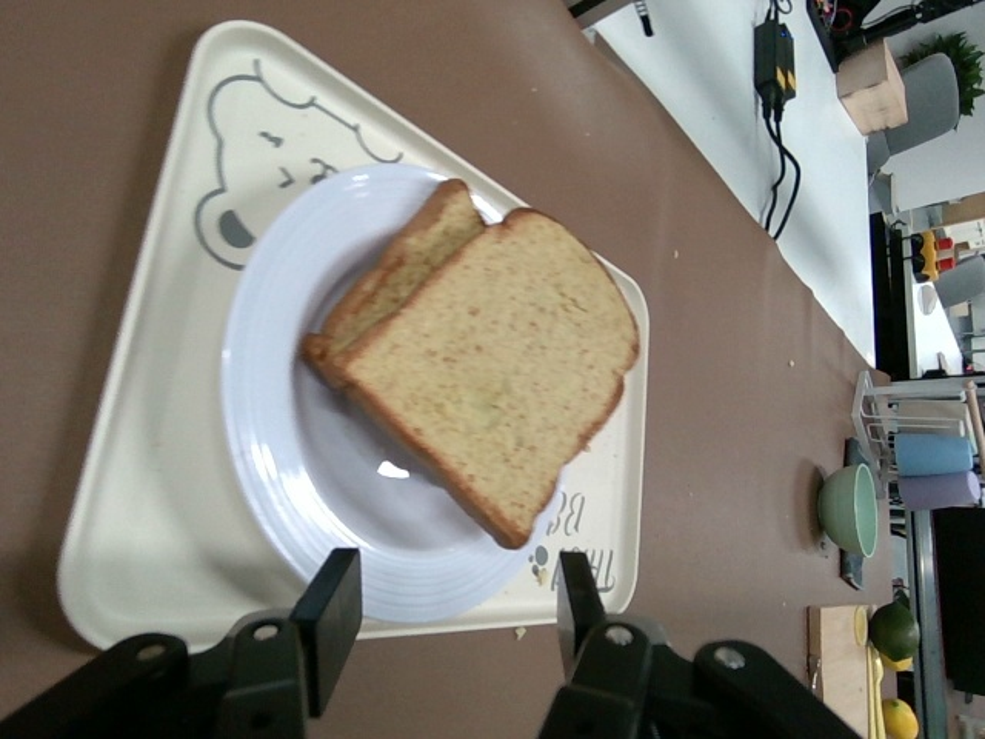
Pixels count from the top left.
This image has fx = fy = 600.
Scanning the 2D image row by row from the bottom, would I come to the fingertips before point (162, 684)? no
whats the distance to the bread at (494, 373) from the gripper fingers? 12.8 cm
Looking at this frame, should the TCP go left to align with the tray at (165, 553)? yes
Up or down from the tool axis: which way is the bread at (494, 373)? up
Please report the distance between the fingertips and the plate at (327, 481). 12.3 cm
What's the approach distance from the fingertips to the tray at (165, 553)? 6.3 cm
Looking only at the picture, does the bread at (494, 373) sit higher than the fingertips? yes
